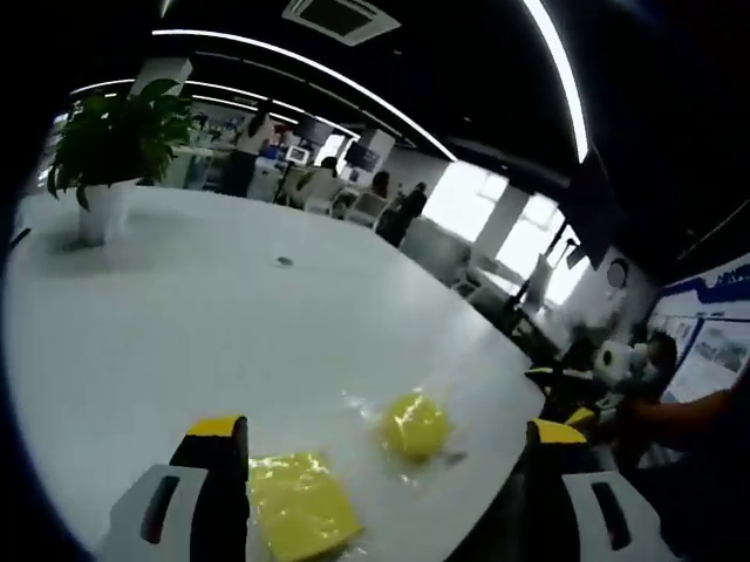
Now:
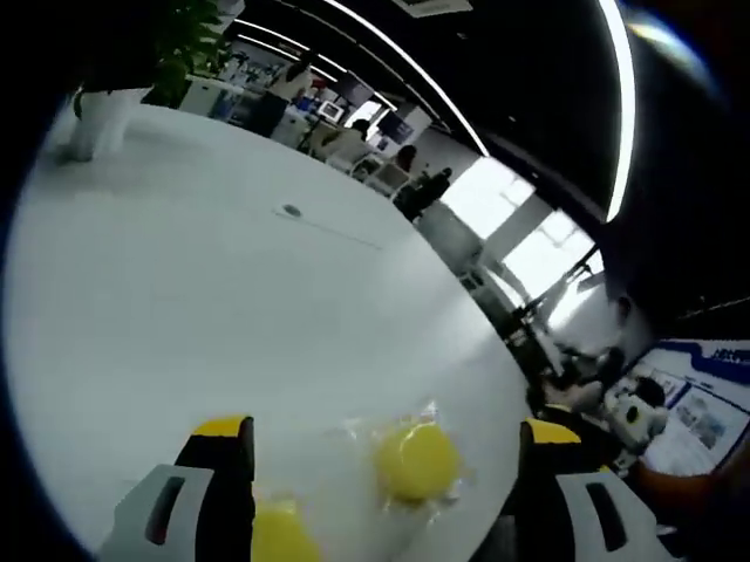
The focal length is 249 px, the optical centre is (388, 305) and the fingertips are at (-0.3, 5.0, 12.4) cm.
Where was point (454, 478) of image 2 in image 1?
[450, 433]
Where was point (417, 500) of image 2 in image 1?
[424, 458]
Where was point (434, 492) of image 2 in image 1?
[434, 448]
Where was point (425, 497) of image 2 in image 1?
[428, 454]
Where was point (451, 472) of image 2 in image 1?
[447, 429]
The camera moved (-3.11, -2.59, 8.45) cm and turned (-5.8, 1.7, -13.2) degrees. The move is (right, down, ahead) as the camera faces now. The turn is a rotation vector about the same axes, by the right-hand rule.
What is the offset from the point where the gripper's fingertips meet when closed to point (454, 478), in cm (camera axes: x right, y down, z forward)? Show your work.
In image 1: (450, 433)
Lens distortion: too large to triangulate
Estimated depth ≈ 18.9 cm
Right of the camera ≈ 6.3 cm
Down from the camera ≈ 16.5 cm
Offset = (right, down, depth) − fingertips = (6.3, 16.5, 18.9) − (-0.3, 5.0, 12.4) = (6.6, 11.5, 6.5) cm
Would closing now pinch that exact spot? no
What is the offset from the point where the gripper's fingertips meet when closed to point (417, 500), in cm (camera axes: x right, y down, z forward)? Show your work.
In image 1: (424, 458)
Lens distortion: too large to triangulate
Estimated depth ≈ 18.7 cm
Right of the camera ≈ 2.9 cm
Down from the camera ≈ 19.1 cm
Offset = (right, down, depth) − fingertips = (2.9, 19.1, 18.7) − (-0.3, 5.0, 12.4) = (3.2, 14.1, 6.3) cm
Would closing now pinch that exact spot? no
